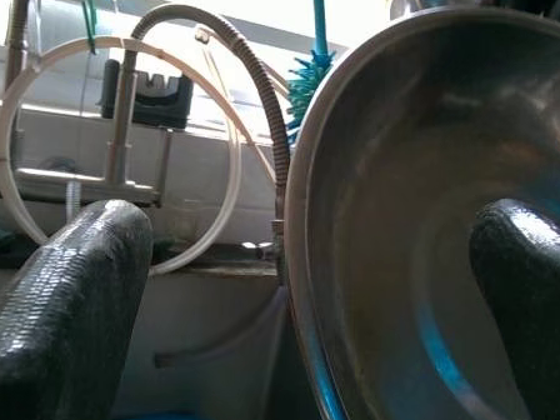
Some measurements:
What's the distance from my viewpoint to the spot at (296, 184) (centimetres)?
about 12 centimetres
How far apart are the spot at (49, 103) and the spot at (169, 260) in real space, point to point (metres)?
about 0.19 metres
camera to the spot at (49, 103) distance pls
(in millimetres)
about 479 millimetres
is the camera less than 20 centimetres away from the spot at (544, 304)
yes
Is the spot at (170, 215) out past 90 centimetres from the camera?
no
